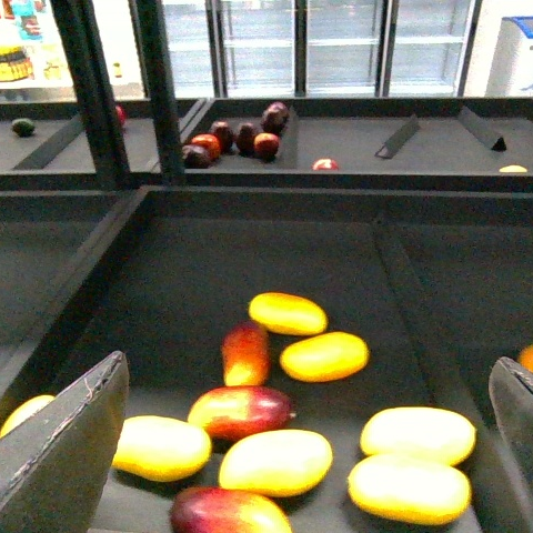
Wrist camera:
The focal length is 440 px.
Q: Picture a shutter sliding up over the image from the bottom. Which gets covered first: the mango located at (330,355) or the yellow fruit located at (280,463)?
A: the yellow fruit
Q: With a gradient filter shading the upper part of the frame, which of the mango located at (330,355) or the yellow fruit located at (280,463) receives heavier shading?
A: the mango
